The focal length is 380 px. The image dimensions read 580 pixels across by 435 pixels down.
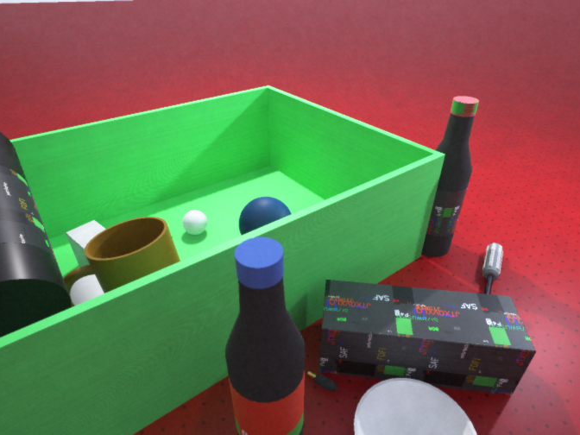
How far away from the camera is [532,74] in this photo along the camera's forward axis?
1.47 metres

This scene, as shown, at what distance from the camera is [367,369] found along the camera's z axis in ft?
1.35

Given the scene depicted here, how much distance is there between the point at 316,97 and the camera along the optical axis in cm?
124.5

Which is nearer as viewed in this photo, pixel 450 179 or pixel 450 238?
pixel 450 179

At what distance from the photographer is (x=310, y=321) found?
1.566 ft

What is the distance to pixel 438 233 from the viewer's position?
562 mm

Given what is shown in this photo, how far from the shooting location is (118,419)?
35.0 centimetres

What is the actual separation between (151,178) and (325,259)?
1.307ft

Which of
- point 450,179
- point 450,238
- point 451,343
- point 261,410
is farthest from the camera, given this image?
point 450,238

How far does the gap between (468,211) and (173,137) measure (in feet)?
1.77

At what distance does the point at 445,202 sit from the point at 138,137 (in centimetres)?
49.2

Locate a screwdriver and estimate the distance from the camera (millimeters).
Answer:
[492,265], 540 millimeters

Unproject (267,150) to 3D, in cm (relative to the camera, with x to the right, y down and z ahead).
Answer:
(-4.6, -14.3, 81.9)

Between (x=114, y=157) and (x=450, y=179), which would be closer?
(x=450, y=179)

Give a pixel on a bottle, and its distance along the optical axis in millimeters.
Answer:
(451, 177), 511 millimeters

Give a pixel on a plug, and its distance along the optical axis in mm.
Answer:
(323,381), 406 mm

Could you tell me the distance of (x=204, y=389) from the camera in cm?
40.8

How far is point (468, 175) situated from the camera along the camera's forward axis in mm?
515

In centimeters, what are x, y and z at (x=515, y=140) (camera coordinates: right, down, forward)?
(55.9, -19.1, 95.3)

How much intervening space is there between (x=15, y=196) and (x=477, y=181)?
0.77m
